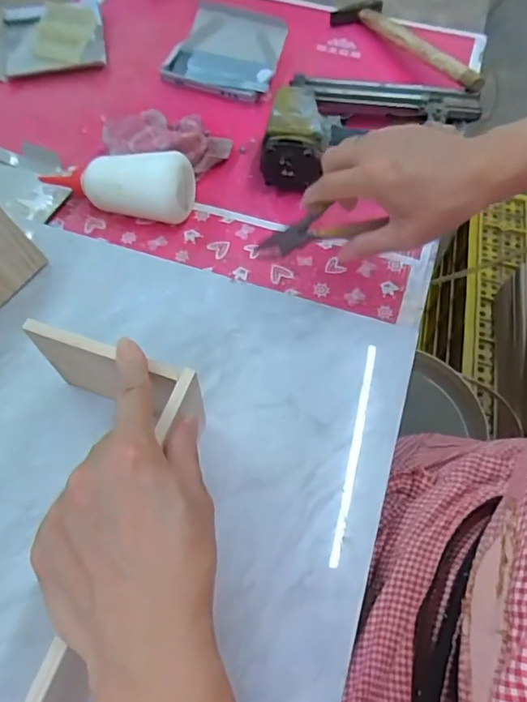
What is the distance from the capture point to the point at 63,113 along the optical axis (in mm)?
582

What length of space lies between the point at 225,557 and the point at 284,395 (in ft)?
0.420

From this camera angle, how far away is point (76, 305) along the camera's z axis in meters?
0.434

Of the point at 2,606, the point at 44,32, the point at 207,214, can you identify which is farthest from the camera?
the point at 44,32

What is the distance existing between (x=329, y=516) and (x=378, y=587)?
0.057 meters

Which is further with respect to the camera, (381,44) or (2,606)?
(381,44)

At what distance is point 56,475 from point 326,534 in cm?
19.7

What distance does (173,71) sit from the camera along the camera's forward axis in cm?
61.3

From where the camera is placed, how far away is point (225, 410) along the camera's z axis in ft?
1.282

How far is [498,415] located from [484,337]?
21.1cm

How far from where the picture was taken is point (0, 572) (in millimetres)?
330

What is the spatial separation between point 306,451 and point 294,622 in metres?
0.115

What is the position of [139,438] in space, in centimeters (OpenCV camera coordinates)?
(-6.3, 4.4, 25.1)

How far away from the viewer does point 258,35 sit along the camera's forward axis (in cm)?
63.9

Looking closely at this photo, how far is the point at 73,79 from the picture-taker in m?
0.615

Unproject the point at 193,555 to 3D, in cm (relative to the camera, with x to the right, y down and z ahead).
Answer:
(-3.1, 9.1, 22.0)

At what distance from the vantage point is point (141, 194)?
46.3 cm

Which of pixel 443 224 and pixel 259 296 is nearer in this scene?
pixel 443 224

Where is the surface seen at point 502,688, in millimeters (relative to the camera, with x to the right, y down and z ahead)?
(79, 112, 165)

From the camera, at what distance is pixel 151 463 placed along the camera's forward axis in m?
0.244

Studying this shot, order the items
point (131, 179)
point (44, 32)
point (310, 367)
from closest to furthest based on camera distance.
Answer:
point (310, 367) → point (131, 179) → point (44, 32)

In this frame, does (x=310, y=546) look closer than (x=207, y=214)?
Yes

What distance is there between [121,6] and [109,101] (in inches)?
7.84
